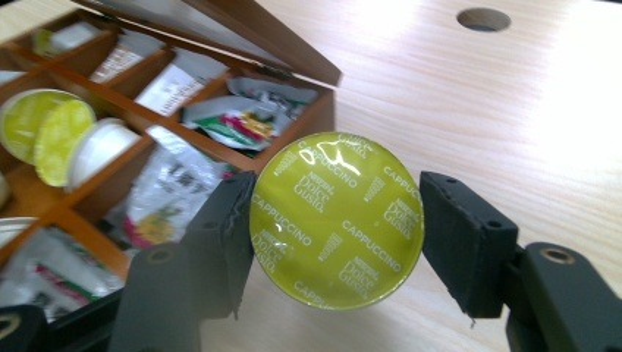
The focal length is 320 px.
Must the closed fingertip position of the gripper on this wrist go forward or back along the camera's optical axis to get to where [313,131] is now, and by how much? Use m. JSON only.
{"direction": "forward", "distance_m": 0.062}

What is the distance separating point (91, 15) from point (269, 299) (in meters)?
0.28

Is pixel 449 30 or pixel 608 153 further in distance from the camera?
pixel 449 30

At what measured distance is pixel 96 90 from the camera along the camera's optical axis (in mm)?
195

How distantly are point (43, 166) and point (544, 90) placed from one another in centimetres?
34.9

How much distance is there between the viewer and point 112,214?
155 mm

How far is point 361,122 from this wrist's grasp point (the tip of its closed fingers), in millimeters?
131

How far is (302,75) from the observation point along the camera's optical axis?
0.18 metres

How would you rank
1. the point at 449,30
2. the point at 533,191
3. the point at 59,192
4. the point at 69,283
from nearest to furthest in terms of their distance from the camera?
1. the point at 69,283
2. the point at 533,191
3. the point at 59,192
4. the point at 449,30

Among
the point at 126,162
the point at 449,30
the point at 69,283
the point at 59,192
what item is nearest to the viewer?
the point at 69,283

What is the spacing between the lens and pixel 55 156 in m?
0.19

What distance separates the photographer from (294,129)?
0.16 m

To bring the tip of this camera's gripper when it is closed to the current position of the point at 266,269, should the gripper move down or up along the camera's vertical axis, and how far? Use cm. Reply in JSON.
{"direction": "down", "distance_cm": 1.7}

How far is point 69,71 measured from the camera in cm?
21.2

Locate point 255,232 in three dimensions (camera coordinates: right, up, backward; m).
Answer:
(-0.015, -0.015, -0.089)

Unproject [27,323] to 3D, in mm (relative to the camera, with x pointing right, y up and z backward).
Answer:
(-47, -24, -53)

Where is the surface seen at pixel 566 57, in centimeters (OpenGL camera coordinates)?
(21.4, 9.9, -26.3)

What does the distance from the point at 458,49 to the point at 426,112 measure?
0.09 metres

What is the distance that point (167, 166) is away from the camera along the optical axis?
15.9 cm

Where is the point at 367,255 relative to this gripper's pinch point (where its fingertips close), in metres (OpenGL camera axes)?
(0.006, -0.013, 0.027)

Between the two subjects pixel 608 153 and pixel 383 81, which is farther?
pixel 383 81

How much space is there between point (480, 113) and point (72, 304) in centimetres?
26.2

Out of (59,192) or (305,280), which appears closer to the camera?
(305,280)

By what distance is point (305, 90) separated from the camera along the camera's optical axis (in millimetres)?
178

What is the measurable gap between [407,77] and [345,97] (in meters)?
0.06

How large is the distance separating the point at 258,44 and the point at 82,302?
13.5cm

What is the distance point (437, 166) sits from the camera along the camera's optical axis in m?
0.20
